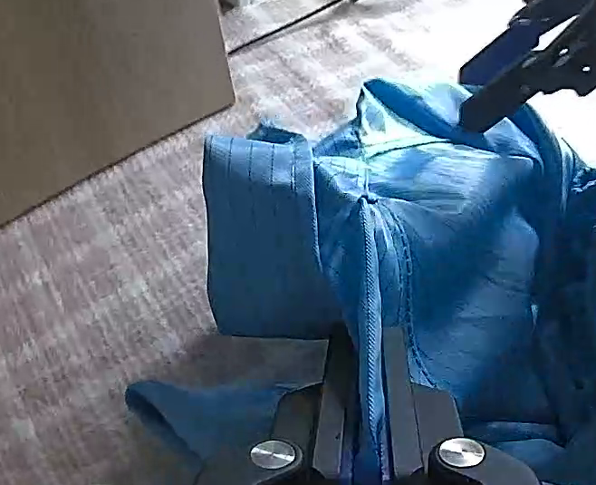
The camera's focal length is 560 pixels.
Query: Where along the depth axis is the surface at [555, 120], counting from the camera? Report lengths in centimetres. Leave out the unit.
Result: 42.2
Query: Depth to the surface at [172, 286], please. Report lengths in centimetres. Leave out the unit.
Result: 35.1
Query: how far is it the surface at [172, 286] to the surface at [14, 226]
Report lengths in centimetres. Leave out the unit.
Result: 13.5
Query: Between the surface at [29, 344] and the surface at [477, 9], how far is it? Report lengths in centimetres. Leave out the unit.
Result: 50.2
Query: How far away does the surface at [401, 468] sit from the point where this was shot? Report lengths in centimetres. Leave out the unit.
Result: 8.3
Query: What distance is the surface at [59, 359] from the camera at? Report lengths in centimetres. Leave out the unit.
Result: 32.2
